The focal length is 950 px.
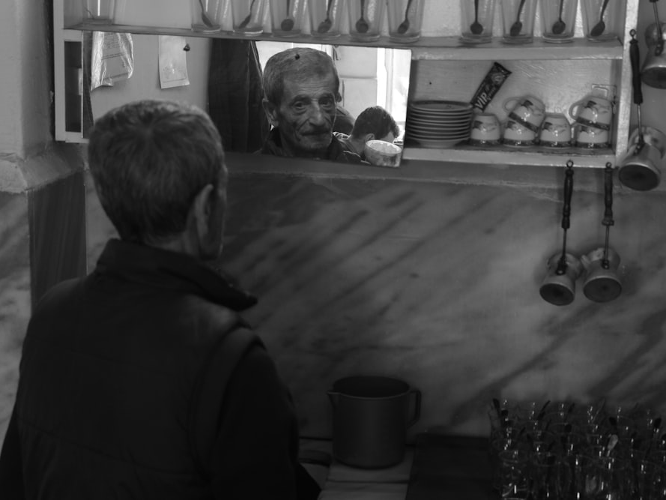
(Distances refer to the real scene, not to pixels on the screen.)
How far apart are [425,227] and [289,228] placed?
0.33 m

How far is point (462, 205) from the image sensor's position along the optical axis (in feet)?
7.34

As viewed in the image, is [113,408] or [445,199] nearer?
[113,408]

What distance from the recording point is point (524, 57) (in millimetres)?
1948

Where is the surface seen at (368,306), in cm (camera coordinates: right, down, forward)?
(9, 14, 232)

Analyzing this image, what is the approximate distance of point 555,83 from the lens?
215 cm

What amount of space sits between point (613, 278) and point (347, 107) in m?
0.69

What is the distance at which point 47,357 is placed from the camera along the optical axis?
1.24 m

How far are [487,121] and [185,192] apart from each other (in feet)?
3.55

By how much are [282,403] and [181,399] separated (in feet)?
0.40

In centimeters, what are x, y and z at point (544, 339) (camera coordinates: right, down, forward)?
(51, 21, 227)

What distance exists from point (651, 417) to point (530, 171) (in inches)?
25.2

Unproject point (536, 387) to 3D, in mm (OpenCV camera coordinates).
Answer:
(492, 334, 2297)

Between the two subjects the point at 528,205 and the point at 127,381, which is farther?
the point at 528,205

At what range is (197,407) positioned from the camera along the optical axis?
113cm

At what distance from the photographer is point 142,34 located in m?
2.14

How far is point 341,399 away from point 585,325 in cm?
60

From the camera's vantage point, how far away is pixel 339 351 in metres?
2.36

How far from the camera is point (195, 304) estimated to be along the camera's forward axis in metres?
1.17

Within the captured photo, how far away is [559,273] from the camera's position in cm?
212
